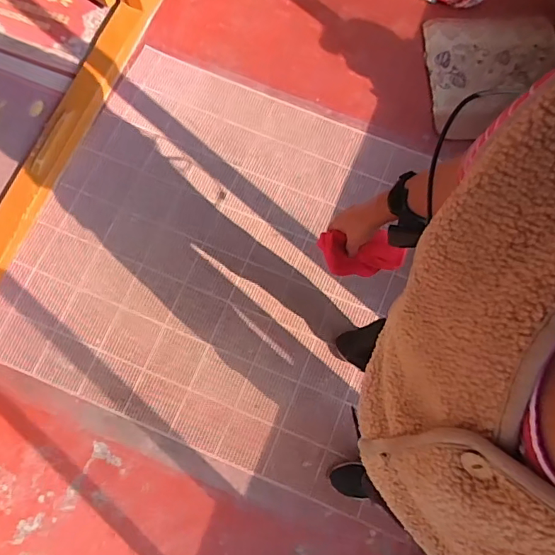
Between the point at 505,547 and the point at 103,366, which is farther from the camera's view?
the point at 103,366

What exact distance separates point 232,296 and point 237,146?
0.562 meters

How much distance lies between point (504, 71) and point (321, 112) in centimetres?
72.1

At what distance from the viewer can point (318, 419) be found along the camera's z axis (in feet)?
4.980

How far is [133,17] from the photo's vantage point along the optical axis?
1813 mm

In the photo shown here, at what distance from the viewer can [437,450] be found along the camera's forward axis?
11.12 inches

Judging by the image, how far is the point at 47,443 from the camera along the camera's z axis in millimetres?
1465

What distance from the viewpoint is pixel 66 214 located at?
163.5 cm

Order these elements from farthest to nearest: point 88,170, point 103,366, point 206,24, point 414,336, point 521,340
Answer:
point 206,24
point 88,170
point 103,366
point 414,336
point 521,340

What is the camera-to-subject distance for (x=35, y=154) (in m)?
1.659

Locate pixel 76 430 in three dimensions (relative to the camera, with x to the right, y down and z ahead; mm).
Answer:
(-627, 477, 1476)

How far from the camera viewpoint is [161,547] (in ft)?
4.641

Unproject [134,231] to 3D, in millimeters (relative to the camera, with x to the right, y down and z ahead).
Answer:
(-496, -158, 1641)

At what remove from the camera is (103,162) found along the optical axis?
1.703 meters

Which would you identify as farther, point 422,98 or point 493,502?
point 422,98

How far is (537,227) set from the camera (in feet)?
0.796

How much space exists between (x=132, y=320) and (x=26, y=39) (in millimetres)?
1221

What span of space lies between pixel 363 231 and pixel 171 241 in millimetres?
1013

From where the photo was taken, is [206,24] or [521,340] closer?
[521,340]

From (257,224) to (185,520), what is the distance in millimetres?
960

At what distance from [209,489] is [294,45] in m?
1.627

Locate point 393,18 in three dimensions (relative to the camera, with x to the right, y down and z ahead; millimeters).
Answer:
(457, -1024, 1871)

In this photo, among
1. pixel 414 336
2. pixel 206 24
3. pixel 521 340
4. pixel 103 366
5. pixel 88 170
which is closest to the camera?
pixel 521 340
